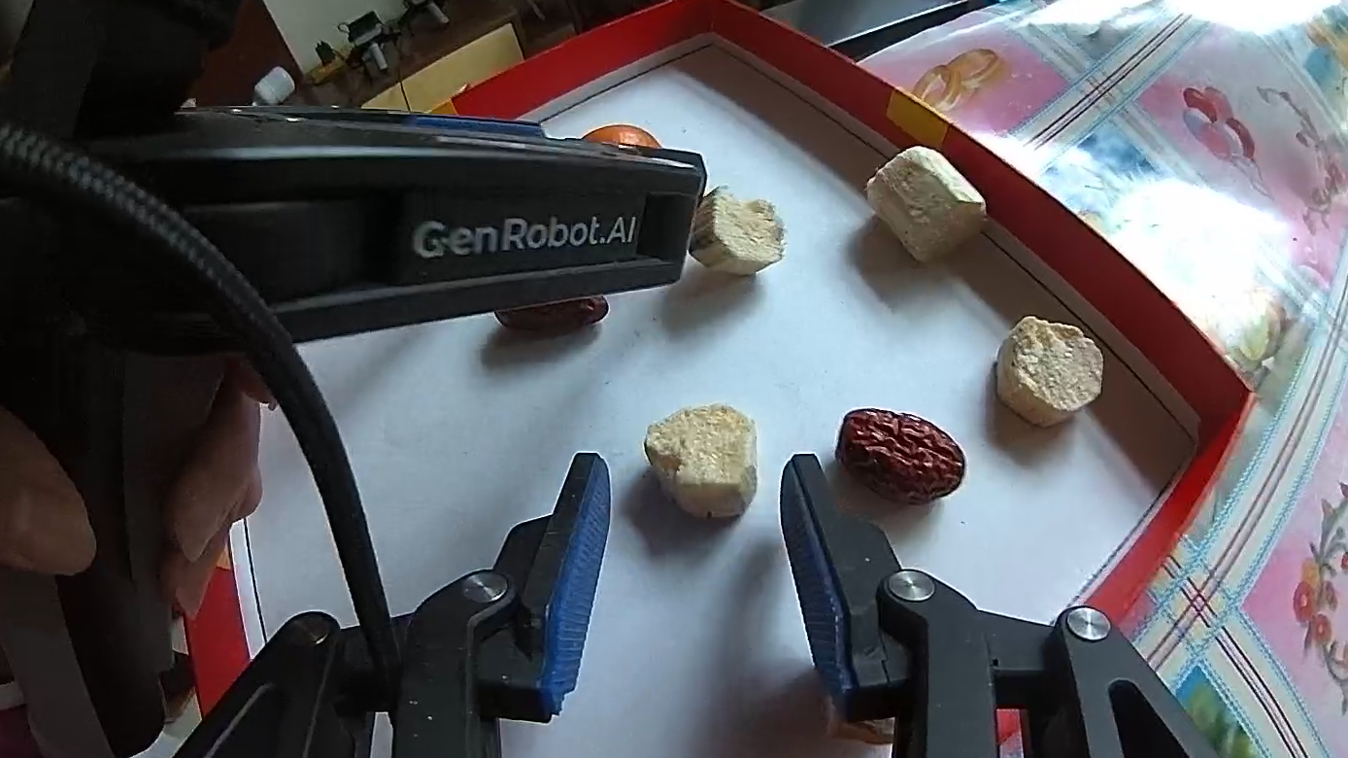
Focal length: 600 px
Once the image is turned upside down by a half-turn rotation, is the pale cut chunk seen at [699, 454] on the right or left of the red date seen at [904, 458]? Right
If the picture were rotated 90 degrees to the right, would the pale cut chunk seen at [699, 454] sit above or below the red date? Above
